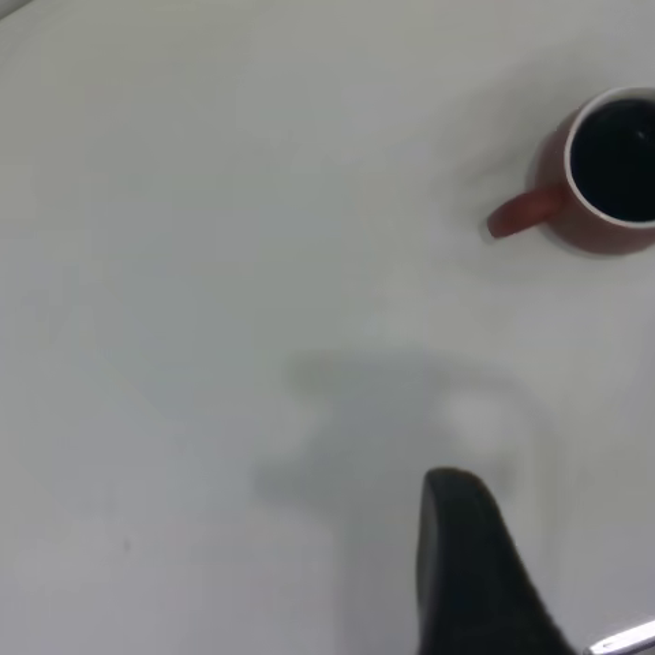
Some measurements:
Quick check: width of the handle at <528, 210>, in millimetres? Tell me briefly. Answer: The real-world width of the handle at <528, 210> is close to 20 millimetres.
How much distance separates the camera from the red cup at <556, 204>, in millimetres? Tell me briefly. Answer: The depth of the red cup at <556, 204> is 482 millimetres.
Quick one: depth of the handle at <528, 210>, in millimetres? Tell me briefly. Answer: Looking through the camera, the handle at <528, 210> is about 485 millimetres away.
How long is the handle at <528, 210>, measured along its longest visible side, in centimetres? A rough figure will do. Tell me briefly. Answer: Measured end to end, the handle at <528, 210> is approximately 5 centimetres.
